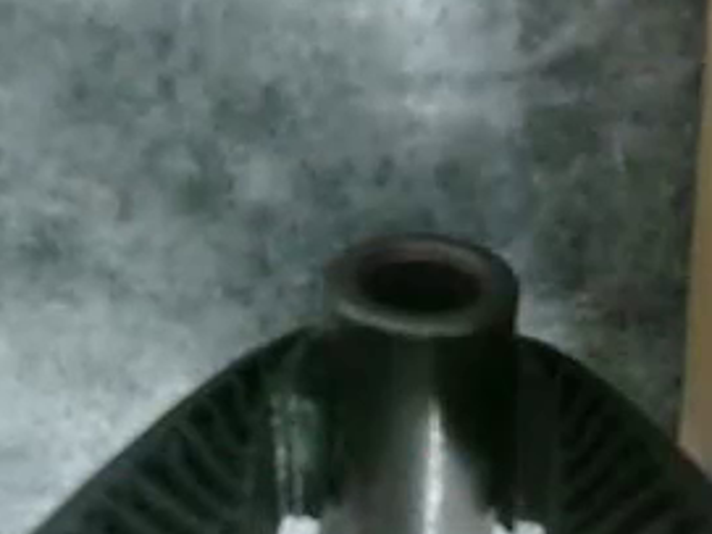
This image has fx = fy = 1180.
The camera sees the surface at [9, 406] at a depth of 5.8 in.
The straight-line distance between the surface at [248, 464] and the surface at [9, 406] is 2.0 in.
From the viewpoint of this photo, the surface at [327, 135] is 5.2 in away.
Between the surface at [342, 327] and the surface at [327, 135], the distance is 1.2 in.
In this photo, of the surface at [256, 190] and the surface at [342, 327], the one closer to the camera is the surface at [342, 327].
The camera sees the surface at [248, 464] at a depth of 4.2 in.
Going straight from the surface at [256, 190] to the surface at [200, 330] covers 0.7 in.
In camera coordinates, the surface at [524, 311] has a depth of 5.3 in.
